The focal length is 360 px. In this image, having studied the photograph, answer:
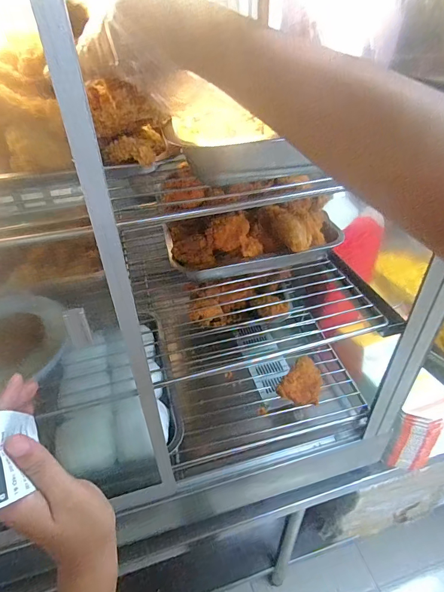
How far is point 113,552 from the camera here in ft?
0.885

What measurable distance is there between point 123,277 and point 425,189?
218 millimetres

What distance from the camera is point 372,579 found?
46.06 inches

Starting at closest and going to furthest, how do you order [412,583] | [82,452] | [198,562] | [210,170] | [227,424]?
[210,170], [82,452], [227,424], [198,562], [412,583]

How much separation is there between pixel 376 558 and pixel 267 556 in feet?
1.434

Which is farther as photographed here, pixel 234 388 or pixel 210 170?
pixel 234 388

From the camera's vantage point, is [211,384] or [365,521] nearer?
[211,384]

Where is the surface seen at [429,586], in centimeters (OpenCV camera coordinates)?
(64.2, 90.1, 111.0)

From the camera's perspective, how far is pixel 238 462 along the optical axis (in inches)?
23.47

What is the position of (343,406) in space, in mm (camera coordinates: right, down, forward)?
(226, 206, 666)

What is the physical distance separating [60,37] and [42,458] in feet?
0.837

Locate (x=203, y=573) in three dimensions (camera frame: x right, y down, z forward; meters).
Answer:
(-0.051, 0.779, 1.006)

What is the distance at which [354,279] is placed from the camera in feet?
1.814

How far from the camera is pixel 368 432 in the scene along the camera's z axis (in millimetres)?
596

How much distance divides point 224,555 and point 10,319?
0.932m

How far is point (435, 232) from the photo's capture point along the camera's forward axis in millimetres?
184

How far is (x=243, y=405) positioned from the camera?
661 mm

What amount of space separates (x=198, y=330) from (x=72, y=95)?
51.0cm

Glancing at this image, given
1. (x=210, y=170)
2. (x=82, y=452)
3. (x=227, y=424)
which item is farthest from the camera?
(x=227, y=424)

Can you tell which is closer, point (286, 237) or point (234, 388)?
point (286, 237)

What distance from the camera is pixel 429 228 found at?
185mm

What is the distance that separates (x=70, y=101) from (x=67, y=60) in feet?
0.069

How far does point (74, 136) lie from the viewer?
0.734ft
